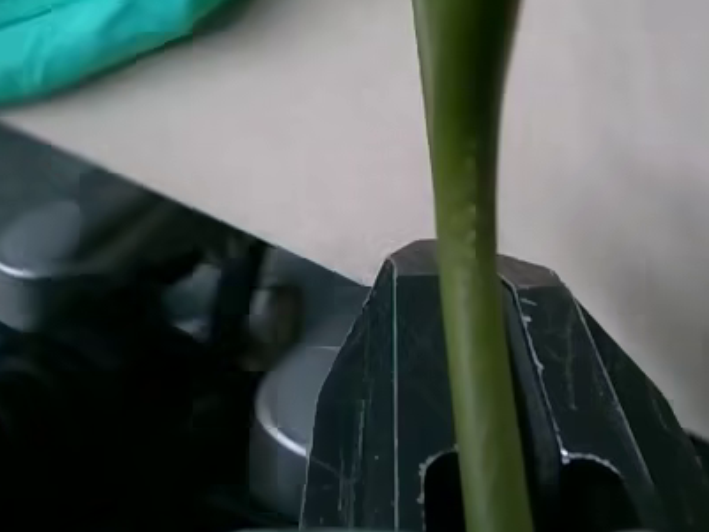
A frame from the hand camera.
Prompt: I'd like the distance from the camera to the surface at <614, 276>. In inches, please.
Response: 5.2

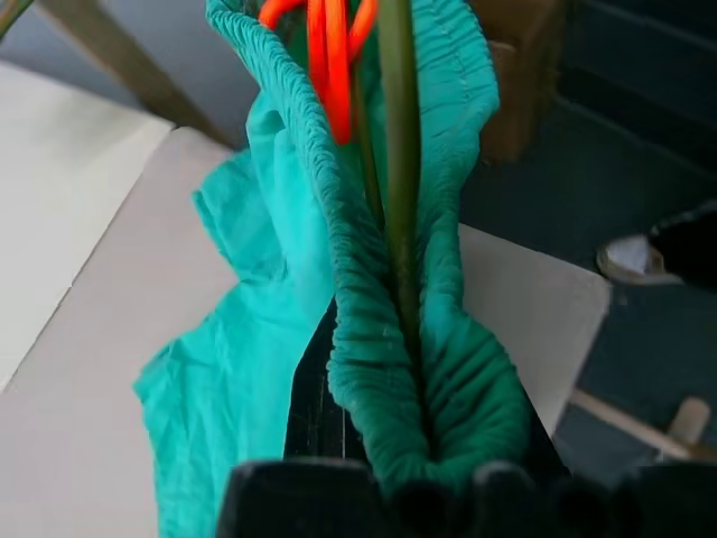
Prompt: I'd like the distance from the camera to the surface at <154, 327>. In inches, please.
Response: 14.0

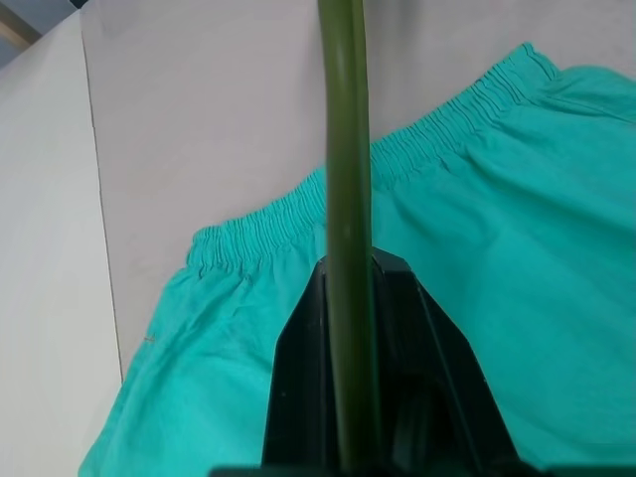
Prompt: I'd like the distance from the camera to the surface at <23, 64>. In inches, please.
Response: 19.4

